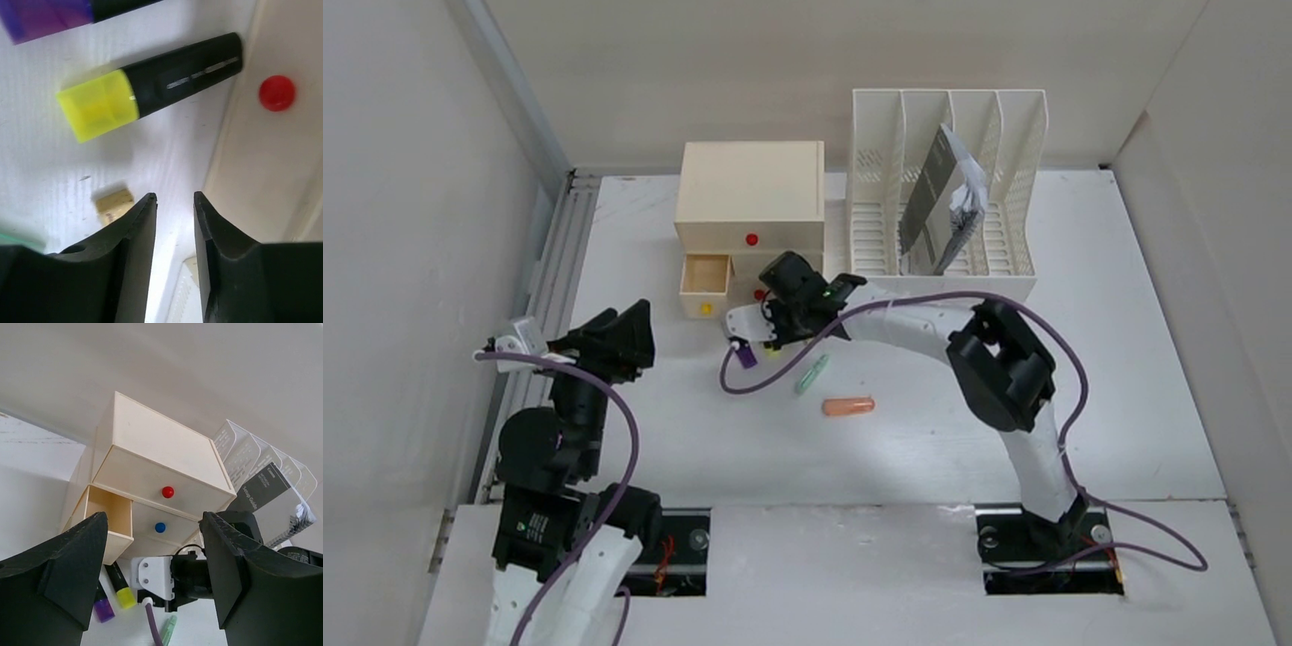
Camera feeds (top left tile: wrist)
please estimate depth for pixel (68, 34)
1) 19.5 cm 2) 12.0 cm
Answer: 2)
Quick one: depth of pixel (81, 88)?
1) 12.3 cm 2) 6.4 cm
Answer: 1)
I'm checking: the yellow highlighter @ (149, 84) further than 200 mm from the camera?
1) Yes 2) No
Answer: 2)
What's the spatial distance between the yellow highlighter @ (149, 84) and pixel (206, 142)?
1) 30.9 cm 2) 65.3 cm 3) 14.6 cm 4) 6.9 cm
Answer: 4)
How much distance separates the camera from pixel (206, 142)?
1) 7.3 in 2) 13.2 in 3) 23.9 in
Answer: 1)
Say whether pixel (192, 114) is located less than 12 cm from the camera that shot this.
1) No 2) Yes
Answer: 1)
